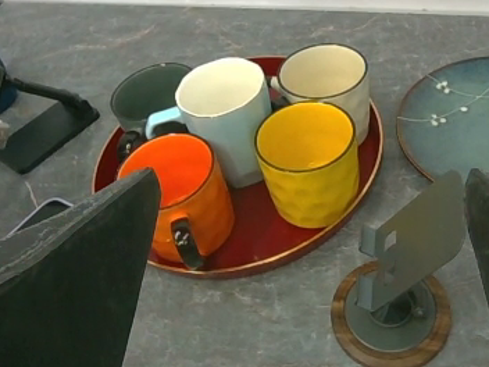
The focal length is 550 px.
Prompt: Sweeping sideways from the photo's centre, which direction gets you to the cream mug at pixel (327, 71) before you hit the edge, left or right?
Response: right

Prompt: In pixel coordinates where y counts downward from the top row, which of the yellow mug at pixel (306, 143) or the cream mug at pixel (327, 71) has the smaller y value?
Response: the cream mug

